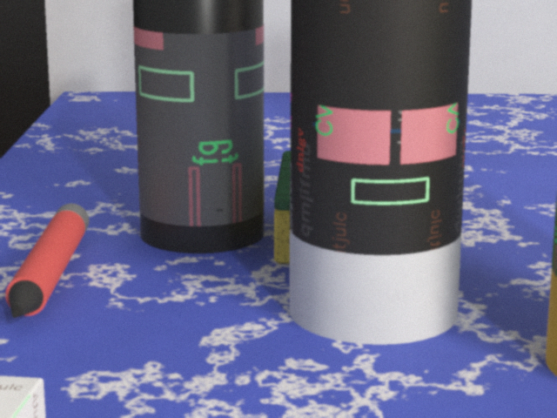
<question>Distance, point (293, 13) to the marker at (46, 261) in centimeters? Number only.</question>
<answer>16.7</answer>
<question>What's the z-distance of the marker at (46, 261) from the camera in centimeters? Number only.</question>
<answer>57.8</answer>
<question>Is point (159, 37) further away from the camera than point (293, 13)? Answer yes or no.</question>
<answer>yes</answer>
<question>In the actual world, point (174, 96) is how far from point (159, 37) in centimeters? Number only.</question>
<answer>3.0</answer>
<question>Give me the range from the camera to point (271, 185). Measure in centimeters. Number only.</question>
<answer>76.6</answer>
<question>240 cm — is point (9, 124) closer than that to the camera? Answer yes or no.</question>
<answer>no</answer>
